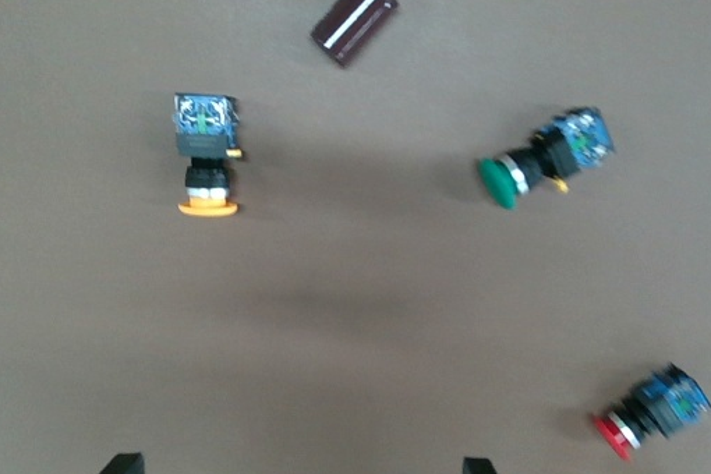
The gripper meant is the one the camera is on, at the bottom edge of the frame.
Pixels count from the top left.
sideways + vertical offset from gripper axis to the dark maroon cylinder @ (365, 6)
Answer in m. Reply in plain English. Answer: The sideways and vertical offset from the gripper's axis to the dark maroon cylinder @ (365, 6) is 0.026 m right and 0.200 m up.
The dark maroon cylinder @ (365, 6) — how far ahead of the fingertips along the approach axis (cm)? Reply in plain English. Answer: The approach depth from the fingertips to the dark maroon cylinder @ (365, 6) is about 18.2 cm.
